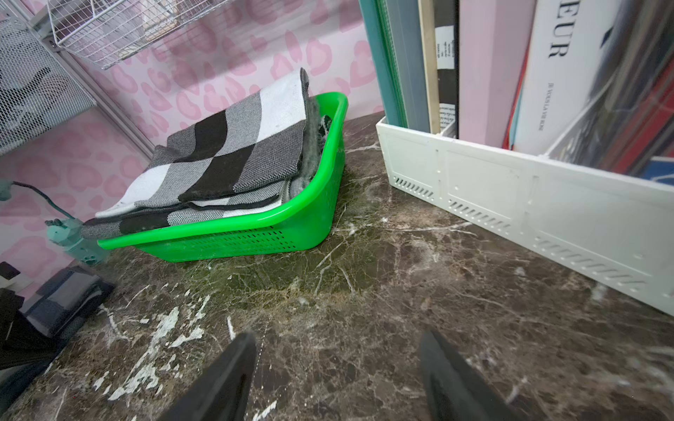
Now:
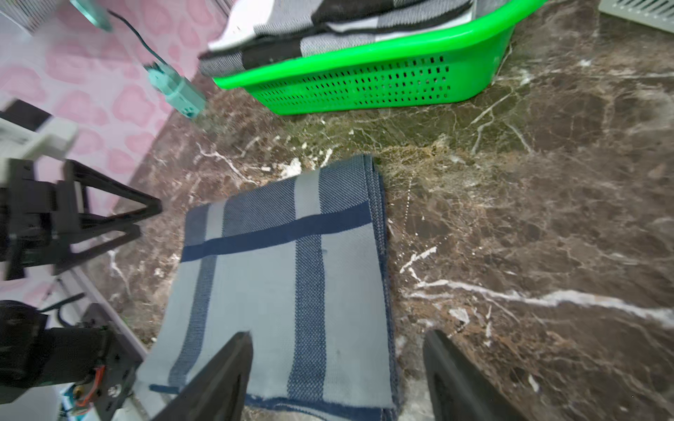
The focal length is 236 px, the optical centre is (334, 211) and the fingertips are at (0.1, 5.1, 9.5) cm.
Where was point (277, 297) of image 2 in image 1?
out of view
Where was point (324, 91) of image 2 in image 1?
[200, 246]
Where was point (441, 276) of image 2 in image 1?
out of view
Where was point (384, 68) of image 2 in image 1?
[236, 232]
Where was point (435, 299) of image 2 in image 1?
out of view
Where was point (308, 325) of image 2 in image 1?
out of view
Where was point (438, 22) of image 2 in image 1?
[265, 203]
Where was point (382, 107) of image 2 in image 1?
[257, 254]
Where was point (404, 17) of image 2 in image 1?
[244, 198]
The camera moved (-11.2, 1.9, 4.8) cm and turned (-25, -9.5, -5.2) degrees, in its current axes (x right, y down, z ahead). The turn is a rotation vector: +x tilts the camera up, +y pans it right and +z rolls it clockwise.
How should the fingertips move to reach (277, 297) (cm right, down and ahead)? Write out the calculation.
Same point in image 1: out of view, so can't triangulate
Depth ≈ 23.6 cm
Right of the camera ≈ -5.7 cm
Down from the camera ≈ 8.0 cm
Offset = (right, down, depth) - fingertips = (-5.7, 8.0, 23.6) - (0.1, 5.1, 9.5) = (-5.8, 2.9, 14.1) cm
Between the fingers? no
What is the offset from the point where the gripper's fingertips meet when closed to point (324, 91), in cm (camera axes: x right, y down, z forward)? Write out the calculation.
Same point in image 1: (200, 246)
Lens distortion: small
Corrected for the turn = (200, 246) rotated by (25, 9.5, 5.2) degrees = (246, 132)
Disparity in x = 246 - 324 = -78 px
Pixels from centre = 246 - 334 = -88 px
Depth = (focal length · move right - pixels from centre · move ahead) / disparity = (236 · (-11.2) - (-88) · 4.8) / (-78) = (-2643.2 - (-422.4)) / (-78) = -2220.8 / (-78) = 28.5 cm
Right of the camera ≈ -1.2 cm
Down from the camera ≈ -13.5 cm
Offset = (right, down, depth) - fingertips = (-1.2, -13.5, 28.5) - (0.1, 5.1, 9.5) = (-1.3, -18.6, 19.0) cm
Between the fingers? no
